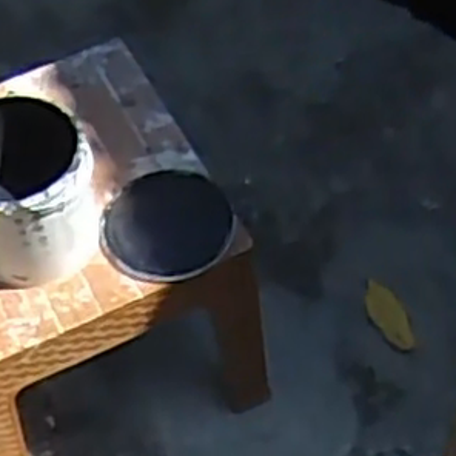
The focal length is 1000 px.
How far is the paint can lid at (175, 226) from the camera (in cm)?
140.8
